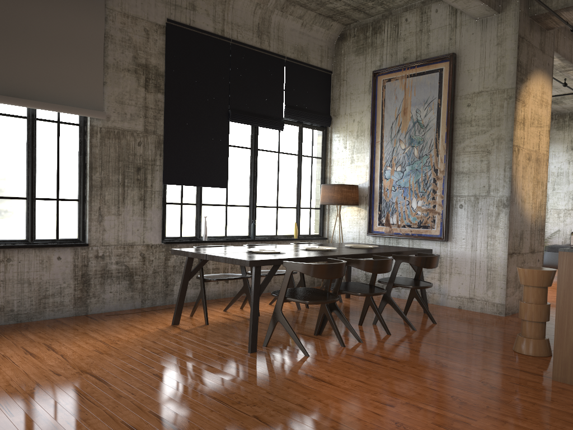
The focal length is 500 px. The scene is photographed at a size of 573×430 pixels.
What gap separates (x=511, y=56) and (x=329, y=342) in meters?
5.23

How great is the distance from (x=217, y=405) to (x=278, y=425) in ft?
1.93

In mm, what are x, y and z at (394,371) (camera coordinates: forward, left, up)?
(4856, -1055, -1375)

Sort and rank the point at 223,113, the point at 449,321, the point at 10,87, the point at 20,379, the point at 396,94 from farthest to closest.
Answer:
the point at 396,94 > the point at 223,113 > the point at 449,321 > the point at 10,87 > the point at 20,379

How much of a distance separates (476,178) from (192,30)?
5115 mm

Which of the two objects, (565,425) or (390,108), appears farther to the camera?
(390,108)

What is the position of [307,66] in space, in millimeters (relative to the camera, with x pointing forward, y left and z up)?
(9662, -409, 3206)

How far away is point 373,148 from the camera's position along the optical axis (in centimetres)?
946

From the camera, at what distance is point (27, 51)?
6.22m

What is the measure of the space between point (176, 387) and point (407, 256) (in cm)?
362

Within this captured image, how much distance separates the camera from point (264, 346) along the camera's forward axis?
18.3 feet

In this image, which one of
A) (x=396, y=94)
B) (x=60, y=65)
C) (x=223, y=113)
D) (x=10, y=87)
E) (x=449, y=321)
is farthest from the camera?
(x=396, y=94)

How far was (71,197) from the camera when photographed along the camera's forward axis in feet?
22.4

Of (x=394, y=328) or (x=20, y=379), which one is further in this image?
(x=394, y=328)

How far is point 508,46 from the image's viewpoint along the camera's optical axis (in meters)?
7.61

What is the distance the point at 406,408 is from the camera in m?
3.94

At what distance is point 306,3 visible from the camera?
350 inches

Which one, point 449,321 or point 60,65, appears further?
point 449,321

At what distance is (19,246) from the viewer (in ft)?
20.6

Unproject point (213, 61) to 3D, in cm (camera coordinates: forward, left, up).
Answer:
(819, 121, 279)

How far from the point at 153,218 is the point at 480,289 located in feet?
17.3

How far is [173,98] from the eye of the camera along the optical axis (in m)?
7.72

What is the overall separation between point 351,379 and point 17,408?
2.75m
